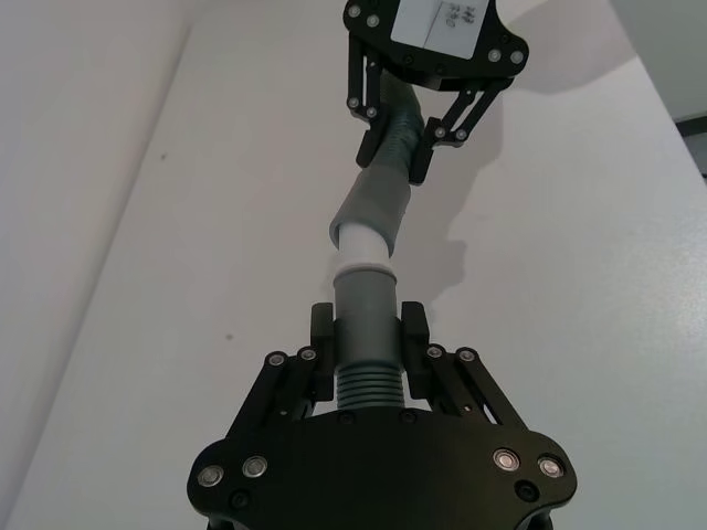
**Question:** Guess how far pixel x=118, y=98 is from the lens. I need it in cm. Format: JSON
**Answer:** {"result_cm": 54.1}

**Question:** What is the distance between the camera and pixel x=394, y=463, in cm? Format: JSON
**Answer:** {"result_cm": 9.6}

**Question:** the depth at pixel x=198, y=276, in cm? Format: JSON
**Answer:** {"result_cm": 38.2}

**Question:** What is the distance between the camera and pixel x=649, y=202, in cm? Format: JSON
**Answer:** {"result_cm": 27.5}

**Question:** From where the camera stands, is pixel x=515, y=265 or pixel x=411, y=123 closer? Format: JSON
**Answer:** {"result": "pixel x=411, y=123"}

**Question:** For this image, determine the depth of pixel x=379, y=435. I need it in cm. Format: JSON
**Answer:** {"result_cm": 10.2}

